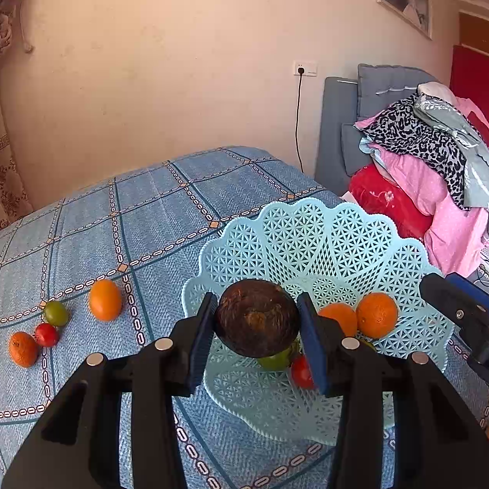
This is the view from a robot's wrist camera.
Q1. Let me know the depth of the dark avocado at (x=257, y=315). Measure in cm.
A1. 10.0

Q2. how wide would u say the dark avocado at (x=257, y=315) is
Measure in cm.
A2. 3.9

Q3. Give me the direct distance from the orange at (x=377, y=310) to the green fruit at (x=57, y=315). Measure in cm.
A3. 30.5

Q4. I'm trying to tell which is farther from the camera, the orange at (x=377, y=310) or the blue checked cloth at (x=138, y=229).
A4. blue checked cloth

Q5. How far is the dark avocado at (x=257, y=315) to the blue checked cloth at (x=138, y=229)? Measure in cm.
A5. 26.0

